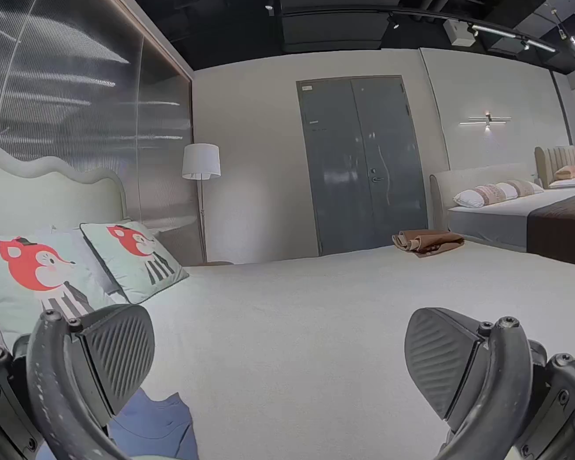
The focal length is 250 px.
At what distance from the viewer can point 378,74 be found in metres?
2.70

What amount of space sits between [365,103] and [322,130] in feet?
2.23

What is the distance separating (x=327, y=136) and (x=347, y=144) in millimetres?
256

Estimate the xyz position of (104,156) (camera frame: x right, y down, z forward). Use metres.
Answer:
(-1.201, -0.439, 1.300)

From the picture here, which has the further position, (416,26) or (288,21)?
(416,26)

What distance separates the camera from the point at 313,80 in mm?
2748

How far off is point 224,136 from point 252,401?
2.97 meters

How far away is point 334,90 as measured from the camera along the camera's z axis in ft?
9.04

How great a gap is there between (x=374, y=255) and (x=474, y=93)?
3.43 m

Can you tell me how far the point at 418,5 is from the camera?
229.3 centimetres

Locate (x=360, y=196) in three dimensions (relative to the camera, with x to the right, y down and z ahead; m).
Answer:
(0.872, -0.389, 2.903)

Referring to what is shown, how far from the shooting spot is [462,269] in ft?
2.45

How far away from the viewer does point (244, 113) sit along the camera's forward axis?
9.269ft

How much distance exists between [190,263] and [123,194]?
4.084ft

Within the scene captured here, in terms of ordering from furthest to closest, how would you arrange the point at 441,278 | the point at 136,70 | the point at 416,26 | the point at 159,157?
the point at 416,26, the point at 159,157, the point at 136,70, the point at 441,278

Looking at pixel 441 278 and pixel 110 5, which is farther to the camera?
pixel 110 5

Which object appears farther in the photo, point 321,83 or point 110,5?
point 321,83

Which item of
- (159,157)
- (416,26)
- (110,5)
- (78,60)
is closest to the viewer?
(78,60)

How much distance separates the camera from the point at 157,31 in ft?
5.66

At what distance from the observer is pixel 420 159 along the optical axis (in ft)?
9.25

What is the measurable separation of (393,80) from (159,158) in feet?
9.82

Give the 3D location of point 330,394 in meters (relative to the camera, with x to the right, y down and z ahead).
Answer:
(0.069, 0.268, 0.350)

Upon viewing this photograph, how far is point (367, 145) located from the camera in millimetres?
2826
